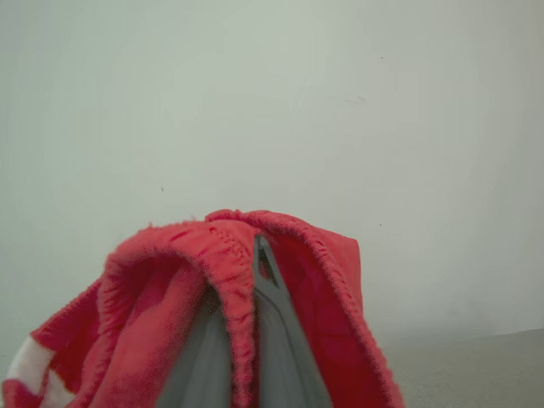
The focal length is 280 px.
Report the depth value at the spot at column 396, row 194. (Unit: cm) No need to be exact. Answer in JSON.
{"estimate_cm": 70}

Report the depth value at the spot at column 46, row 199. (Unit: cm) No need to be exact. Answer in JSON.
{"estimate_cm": 51}

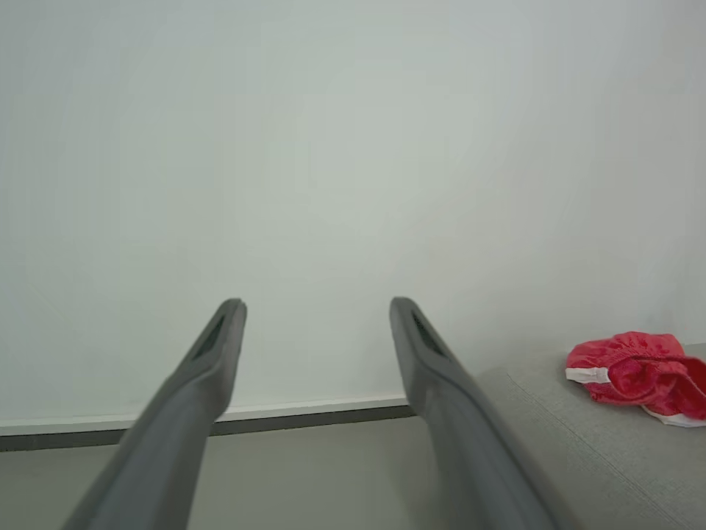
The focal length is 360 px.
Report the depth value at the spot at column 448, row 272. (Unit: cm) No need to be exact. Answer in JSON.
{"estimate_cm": 79}

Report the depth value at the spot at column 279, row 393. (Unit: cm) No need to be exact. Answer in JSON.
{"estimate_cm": 74}

